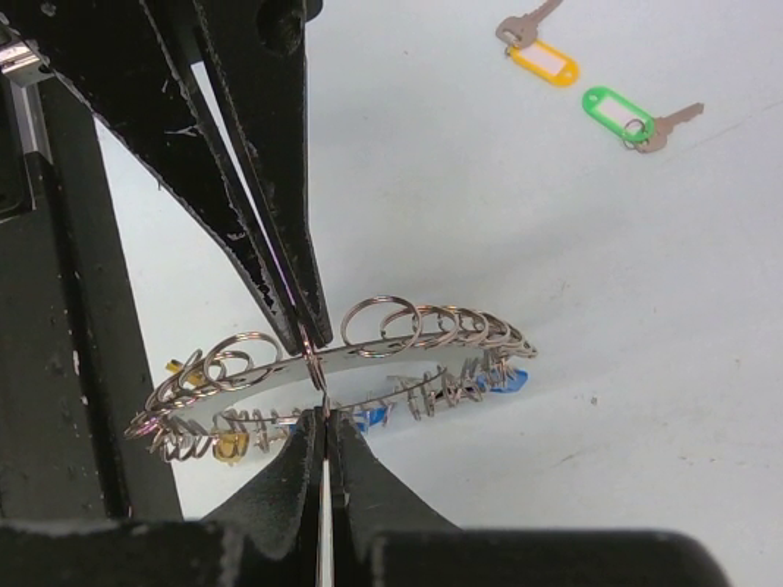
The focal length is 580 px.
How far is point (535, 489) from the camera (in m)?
0.325
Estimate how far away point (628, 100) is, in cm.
37.0
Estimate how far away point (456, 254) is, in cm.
35.6
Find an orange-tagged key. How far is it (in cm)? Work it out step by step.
Location: (541, 59)
Opposite edges: (521, 48), (575, 78)
Apparent size = sqrt((575 - 521)**2 + (78 - 48)**2) = 62 px
Physical size ~ 4.1 cm
Depth = focal length * physical size / apparent size = 580 * 4.1 / 62 = 38.4 cm
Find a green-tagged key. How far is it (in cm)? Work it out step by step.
Location: (616, 113)
Opposite edges: (586, 94), (650, 135)
Apparent size = sqrt((650 - 586)**2 + (135 - 94)**2) = 76 px
Physical size ~ 4.9 cm
Depth = focal length * physical size / apparent size = 580 * 4.9 / 76 = 37.4 cm
